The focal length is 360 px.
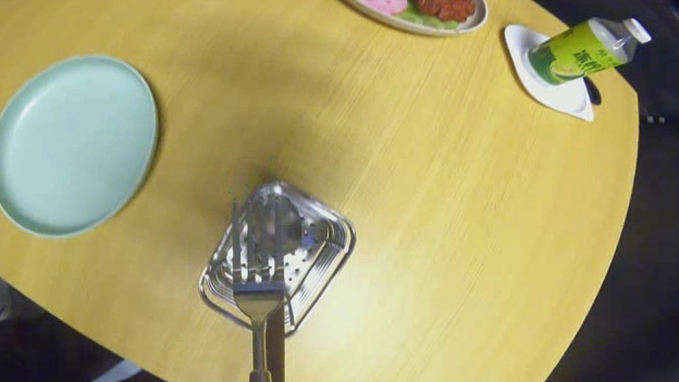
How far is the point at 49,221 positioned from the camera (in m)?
0.27

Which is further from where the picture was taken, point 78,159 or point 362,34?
point 362,34

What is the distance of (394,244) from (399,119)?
139 millimetres

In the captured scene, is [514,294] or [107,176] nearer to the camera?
[107,176]

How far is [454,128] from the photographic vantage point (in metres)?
0.36

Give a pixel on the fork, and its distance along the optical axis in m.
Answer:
(258, 298), 0.160 m

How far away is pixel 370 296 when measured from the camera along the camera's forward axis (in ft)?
1.04

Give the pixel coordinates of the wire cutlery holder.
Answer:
(283, 246)

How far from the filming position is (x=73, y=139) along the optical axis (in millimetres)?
282

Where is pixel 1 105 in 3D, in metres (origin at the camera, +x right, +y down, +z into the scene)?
(-0.382, -0.158, 0.274)

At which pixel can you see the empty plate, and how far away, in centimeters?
(73, 144), 28.2 centimeters

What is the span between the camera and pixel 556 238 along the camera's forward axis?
36.2 cm

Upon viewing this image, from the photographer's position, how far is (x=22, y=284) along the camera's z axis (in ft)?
0.84

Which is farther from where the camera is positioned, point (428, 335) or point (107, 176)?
point (428, 335)

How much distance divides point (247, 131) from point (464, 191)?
8.55 inches

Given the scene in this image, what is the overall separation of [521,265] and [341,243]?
8.17 inches

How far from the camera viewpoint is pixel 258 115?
0.32 metres

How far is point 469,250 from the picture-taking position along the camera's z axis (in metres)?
0.34

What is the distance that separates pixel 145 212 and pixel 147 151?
0.07 m

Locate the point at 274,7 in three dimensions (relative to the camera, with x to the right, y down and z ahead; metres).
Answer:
(-0.055, -0.241, 0.345)
